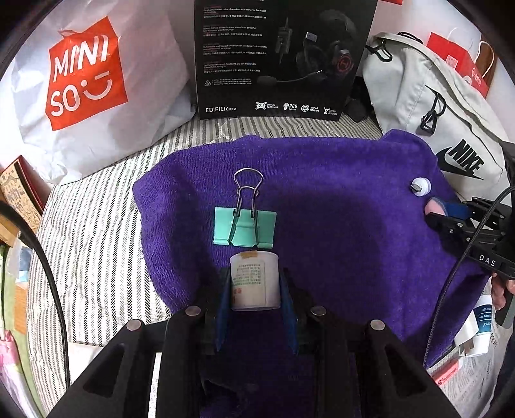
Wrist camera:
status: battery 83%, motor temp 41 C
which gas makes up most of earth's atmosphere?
Nitrogen
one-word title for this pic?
Workspace
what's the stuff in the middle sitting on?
It's on a dark purple-blue cloth spread over a striped light-coloured cover.
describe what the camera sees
A black gripper reaches over a dark purple-blue cloth toward a small white container near a mint binder clip, with bags and a headset box behind.
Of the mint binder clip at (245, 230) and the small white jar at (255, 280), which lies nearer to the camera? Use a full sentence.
Of the mint binder clip at (245, 230) and the small white jar at (255, 280), the one in front from the camera's view is the small white jar.
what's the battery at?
The battery is at 83%.
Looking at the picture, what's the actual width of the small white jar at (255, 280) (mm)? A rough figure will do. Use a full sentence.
The real width of the small white jar at (255, 280) is roughly 26 millimeters.
